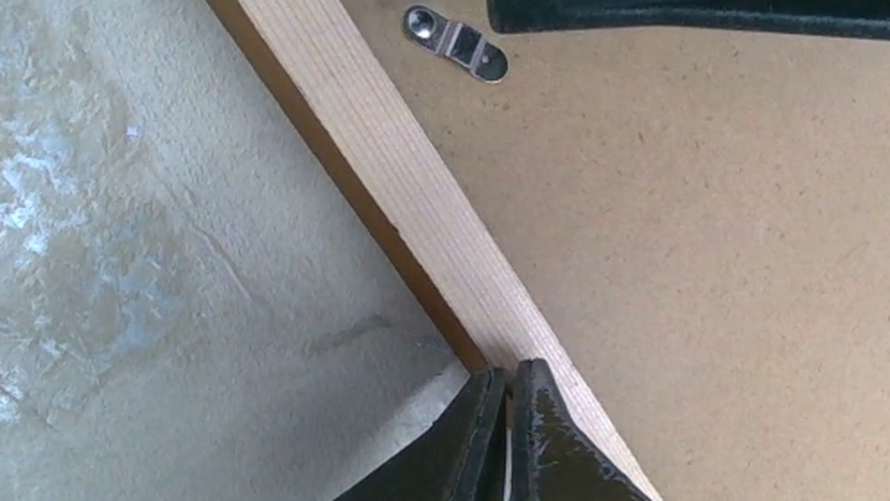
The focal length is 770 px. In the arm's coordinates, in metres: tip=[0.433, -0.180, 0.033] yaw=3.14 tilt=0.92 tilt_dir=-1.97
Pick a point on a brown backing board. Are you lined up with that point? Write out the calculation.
Brown backing board: at (729, 123)
Going straight down, the gripper lands at: (475, 363)
Error right in the image ~ 0.062 m
Error up in the image ~ 0.055 m
Image right, in the arm's axes = (cos(yaw), sin(yaw)) = (cos(3.14), sin(3.14)) = (-1.000, 0.002)
Image up, in the arm's axes = (-sin(yaw), cos(yaw)) = (-0.002, -1.000)
Move = error right * image right + error up * image up = 0.062 * (-1.000, 0.002) + 0.055 * (-0.002, -1.000) = (-0.062, -0.055) m
New position = tip + move = (0.433, -0.180) + (-0.062, -0.055) = (0.371, -0.235) m
Length of the move = sqrt((-0.062)**2 + (-0.055)**2) = 0.083 m
Lined up (within 0.02 m)? 0.083 >= 0.02, so no
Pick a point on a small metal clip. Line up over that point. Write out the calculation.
Small metal clip: at (444, 35)
Going straight down, the gripper lands at: (475, 363)
Error right in the image ~ -0.012 m
Error up in the image ~ 0.066 m
Image right, in the arm's axes = (cos(yaw), sin(yaw)) = (cos(3.14), sin(3.14)) = (-1.000, 0.002)
Image up, in the arm's axes = (-sin(yaw), cos(yaw)) = (-0.002, -1.000)
Move = error right * image right + error up * image up = -0.012 * (-1.000, 0.002) + 0.066 * (-0.002, -1.000) = (0.012, -0.066) m
New position = tip + move = (0.433, -0.180) + (0.012, -0.066) = (0.445, -0.246) m
Length of the move = sqrt(0.012**2 + (-0.066)**2) = 0.067 m
Already lined up (within 0.02 m)? 0.067 >= 0.02, so no
